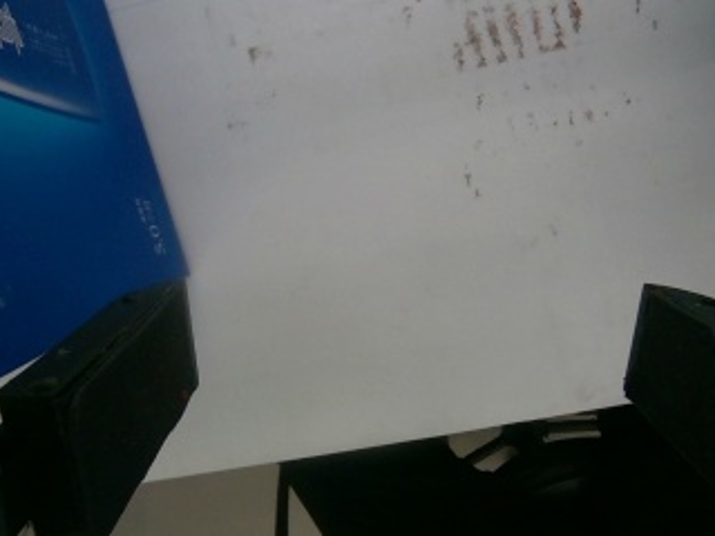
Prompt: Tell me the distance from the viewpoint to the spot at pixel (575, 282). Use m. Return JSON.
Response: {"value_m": 0.297}

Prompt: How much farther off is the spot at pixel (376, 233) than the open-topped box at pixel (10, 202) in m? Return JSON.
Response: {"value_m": 0.122}

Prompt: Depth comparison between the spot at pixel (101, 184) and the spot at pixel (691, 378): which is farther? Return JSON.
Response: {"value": "spot at pixel (101, 184)"}

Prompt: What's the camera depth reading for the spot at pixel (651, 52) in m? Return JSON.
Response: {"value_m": 0.267}

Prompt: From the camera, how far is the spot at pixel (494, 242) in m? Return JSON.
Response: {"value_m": 0.294}

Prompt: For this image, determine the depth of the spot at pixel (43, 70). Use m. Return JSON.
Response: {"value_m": 0.208}

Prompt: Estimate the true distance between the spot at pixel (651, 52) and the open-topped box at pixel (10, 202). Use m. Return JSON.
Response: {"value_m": 0.318}

